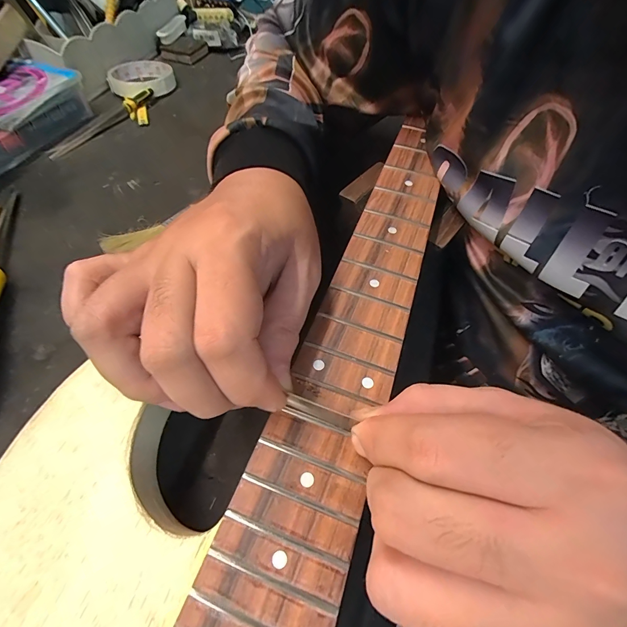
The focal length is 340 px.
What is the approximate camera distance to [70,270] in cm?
15.3

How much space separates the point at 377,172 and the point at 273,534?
0.270 metres

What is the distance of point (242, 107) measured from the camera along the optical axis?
264mm

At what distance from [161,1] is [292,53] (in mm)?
416

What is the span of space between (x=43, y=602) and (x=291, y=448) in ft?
0.361

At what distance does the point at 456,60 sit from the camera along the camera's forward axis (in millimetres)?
211

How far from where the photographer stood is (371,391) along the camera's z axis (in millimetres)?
172

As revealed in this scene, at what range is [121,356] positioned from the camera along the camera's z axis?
13.5 cm

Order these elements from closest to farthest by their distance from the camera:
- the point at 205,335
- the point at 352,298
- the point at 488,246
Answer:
1. the point at 205,335
2. the point at 352,298
3. the point at 488,246

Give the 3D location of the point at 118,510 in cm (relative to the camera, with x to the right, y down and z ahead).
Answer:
(-8.6, 8.6, 14.7)

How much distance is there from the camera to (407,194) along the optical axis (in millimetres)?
251

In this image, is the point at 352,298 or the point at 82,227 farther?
the point at 82,227

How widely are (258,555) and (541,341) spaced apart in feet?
0.791

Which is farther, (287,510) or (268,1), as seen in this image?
(268,1)

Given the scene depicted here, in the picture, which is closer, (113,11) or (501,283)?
(501,283)

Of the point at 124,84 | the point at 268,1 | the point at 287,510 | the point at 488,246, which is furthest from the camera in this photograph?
the point at 268,1

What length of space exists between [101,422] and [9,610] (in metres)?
0.071

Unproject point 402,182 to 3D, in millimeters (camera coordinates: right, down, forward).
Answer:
(69, -102, 260)

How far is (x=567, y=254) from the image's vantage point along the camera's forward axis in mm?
215

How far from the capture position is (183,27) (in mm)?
555

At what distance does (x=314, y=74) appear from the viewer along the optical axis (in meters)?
0.294

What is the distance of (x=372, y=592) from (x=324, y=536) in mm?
35

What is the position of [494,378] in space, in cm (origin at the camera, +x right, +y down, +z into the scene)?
(16.0, 5.7, 29.8)
